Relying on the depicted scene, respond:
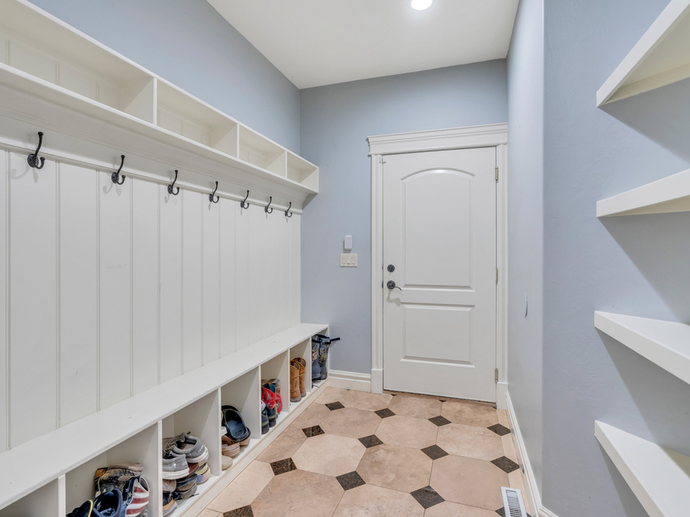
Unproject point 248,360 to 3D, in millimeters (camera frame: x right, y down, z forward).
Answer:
(-546, 579, 2004)

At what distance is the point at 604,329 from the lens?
103 cm

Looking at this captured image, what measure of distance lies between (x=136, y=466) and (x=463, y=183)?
2540 mm

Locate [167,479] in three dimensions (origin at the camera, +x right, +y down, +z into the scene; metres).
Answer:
(-0.72, 0.90, 1.45)

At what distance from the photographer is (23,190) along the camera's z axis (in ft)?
3.87

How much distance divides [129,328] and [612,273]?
1.83 meters

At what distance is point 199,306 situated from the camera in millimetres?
1909

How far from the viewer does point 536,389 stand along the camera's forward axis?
1.47 meters

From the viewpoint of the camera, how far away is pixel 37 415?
1211 millimetres

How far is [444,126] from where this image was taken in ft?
8.89

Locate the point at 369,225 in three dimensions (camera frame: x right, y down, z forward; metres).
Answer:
(0.20, -0.27, 2.89)

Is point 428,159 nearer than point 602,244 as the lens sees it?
No

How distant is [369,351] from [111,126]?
228cm

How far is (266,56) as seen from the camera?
2.57 metres

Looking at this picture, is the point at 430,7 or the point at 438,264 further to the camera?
the point at 438,264

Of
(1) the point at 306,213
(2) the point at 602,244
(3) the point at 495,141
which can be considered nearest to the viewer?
(2) the point at 602,244

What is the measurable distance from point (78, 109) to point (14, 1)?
298 millimetres

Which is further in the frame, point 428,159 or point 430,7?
point 428,159

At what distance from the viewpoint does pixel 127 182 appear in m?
1.52

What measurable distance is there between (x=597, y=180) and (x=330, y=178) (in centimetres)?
215

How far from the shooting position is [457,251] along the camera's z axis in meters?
2.68

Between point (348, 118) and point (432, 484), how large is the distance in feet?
8.62

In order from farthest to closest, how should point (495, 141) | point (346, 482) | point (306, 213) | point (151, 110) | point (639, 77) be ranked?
point (306, 213) → point (495, 141) → point (346, 482) → point (151, 110) → point (639, 77)
